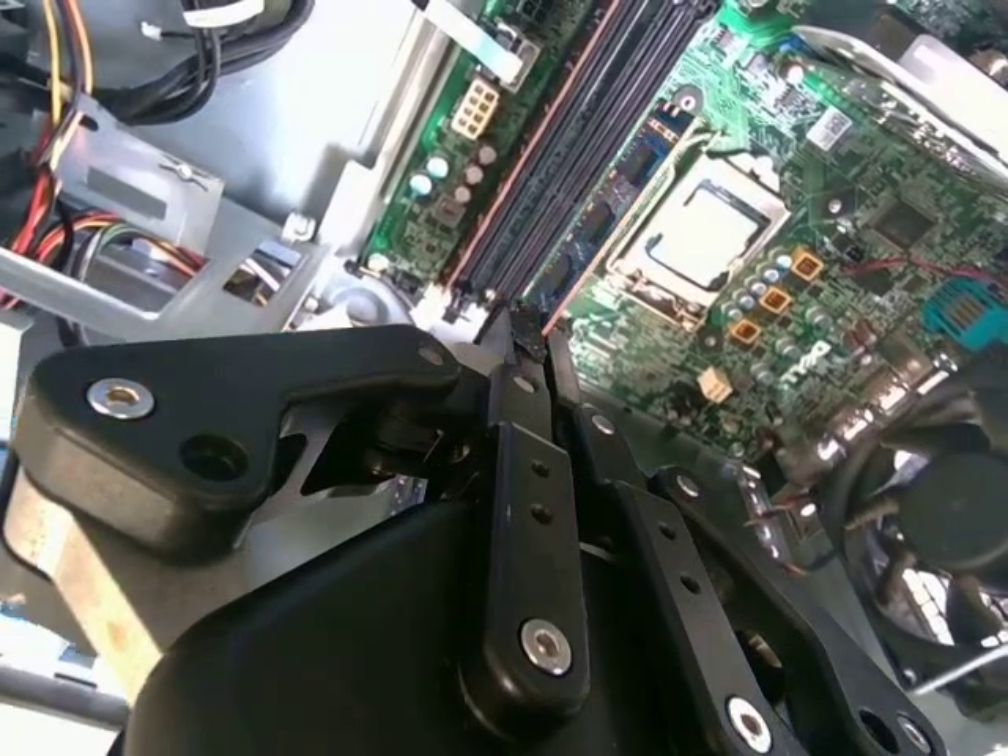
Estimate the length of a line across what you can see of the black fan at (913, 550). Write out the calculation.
True size ≈ 9.8 cm
Edges: (913, 407), (913, 671)
Apparent size = 671 - 407 = 264 px
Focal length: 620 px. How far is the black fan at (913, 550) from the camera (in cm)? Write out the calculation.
Distance from the camera = focal length * true size / apparent size = 620 * 9.8 / 264 = 23.0 cm
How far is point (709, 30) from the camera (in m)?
0.215
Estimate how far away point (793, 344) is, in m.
0.285
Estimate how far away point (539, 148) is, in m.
0.232
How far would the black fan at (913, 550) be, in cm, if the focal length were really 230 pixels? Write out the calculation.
Distance from the camera = focal length * true size / apparent size = 230 * 9.8 / 264 = 8.5 cm
